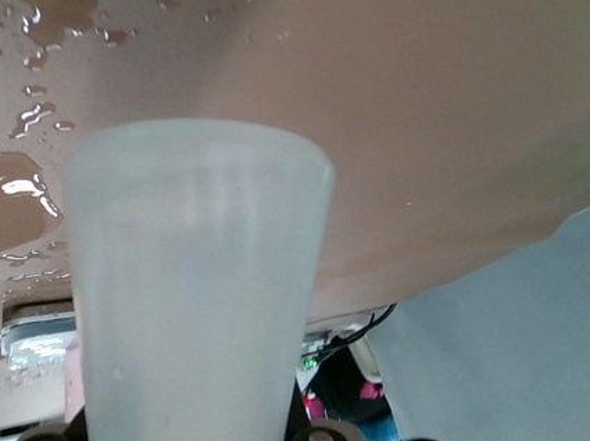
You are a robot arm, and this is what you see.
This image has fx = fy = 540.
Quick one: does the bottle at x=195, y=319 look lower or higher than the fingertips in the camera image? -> higher
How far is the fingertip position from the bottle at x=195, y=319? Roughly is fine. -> 6 centimeters
